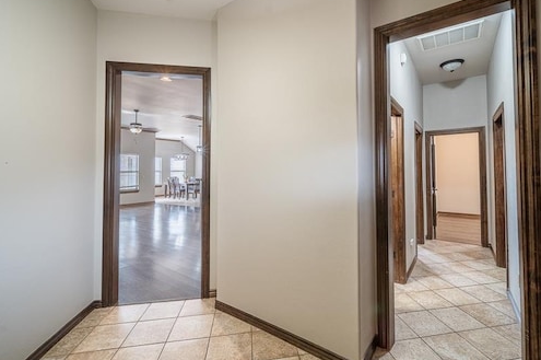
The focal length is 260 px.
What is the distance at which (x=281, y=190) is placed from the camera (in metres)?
2.00

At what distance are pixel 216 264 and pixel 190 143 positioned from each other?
1220cm

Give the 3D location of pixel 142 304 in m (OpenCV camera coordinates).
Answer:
(-1.20, 1.18, 2.72)

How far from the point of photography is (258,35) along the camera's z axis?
6.91 ft

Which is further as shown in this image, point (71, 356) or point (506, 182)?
point (506, 182)

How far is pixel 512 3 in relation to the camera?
51.0 inches

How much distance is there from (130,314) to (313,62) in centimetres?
265

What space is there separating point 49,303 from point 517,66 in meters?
3.42

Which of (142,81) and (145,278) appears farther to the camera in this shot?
(142,81)

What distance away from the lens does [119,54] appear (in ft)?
8.56

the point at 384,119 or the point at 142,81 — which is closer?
the point at 384,119

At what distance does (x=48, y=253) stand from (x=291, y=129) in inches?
77.4

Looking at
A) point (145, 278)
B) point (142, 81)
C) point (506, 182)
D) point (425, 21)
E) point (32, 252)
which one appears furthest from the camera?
point (142, 81)

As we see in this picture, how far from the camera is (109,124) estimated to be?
104 inches

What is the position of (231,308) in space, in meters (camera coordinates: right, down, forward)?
(-0.33, 1.12, 2.43)

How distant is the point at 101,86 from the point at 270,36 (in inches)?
67.9

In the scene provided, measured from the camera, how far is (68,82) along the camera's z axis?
2207mm

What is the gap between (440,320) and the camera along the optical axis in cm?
219

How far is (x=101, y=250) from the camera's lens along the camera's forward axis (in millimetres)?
2665

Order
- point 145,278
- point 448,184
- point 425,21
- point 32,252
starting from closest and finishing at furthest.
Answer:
point 425,21
point 32,252
point 145,278
point 448,184

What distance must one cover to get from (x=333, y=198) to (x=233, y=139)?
42.9 inches

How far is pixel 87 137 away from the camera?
8.21ft

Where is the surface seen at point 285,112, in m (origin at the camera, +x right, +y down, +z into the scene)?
(0.13, -0.52, 1.94)
